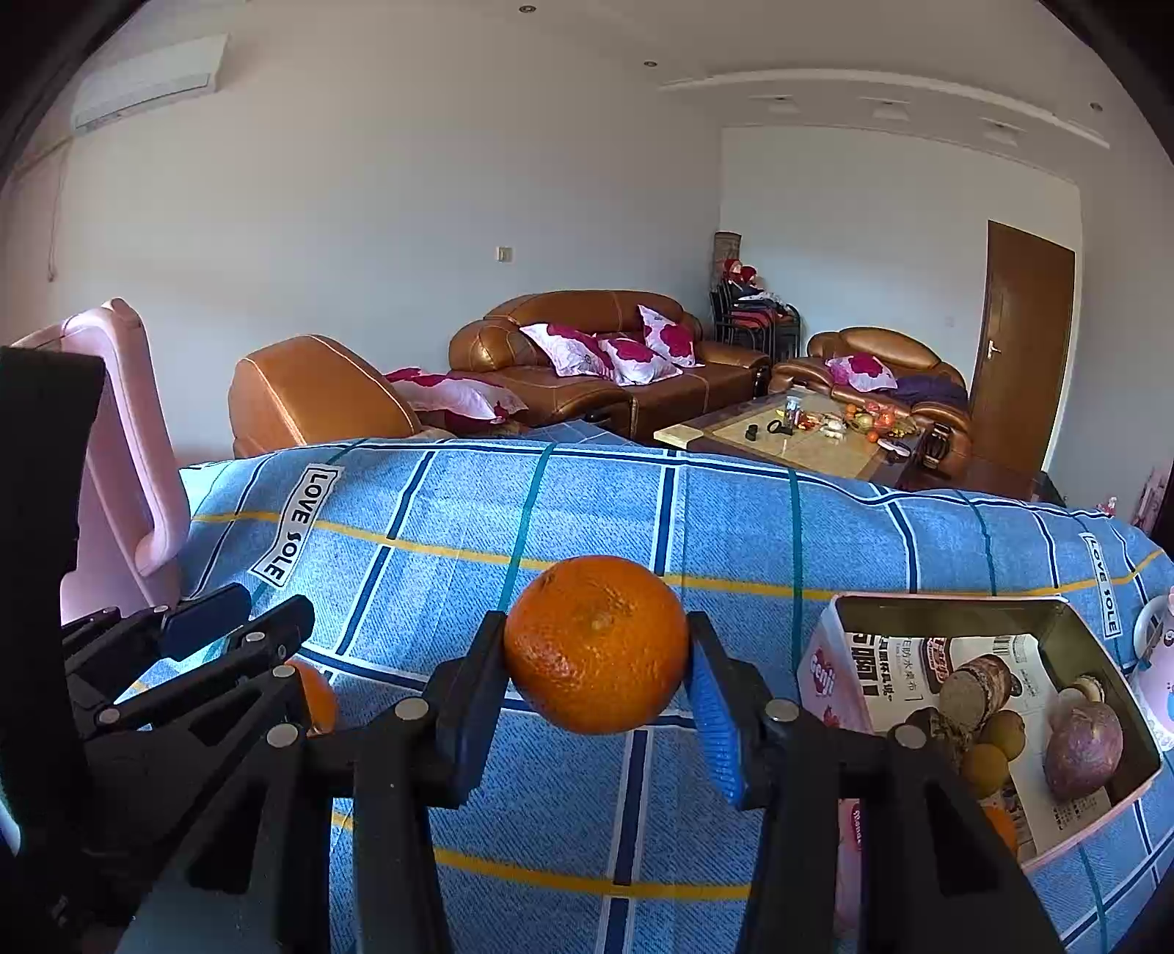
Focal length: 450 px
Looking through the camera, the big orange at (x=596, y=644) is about 9.2 cm away.
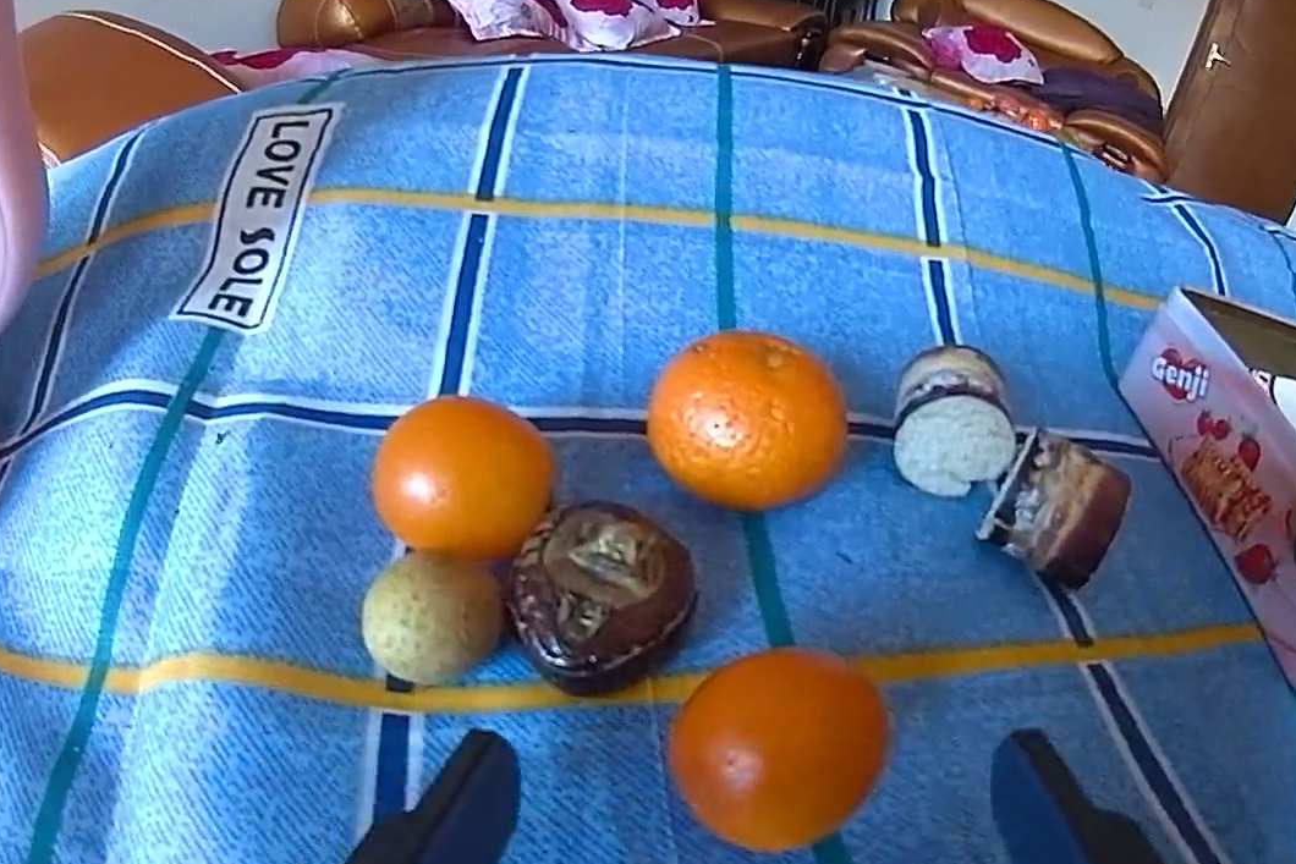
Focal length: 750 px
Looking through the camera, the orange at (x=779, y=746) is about 11.1 cm away.
